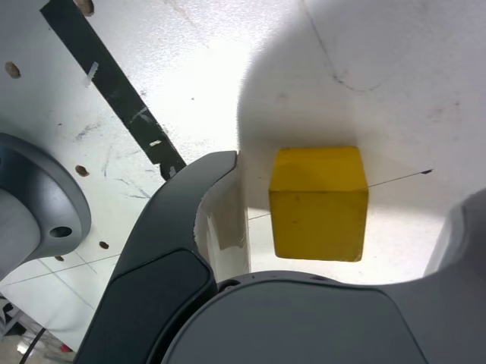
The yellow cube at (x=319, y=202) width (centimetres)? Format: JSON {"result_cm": 4.0}
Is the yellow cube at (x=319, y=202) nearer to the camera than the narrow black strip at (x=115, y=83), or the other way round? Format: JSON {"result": "yellow cube"}
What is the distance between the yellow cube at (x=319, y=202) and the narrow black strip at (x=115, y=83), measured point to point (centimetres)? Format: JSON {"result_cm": 12.0}
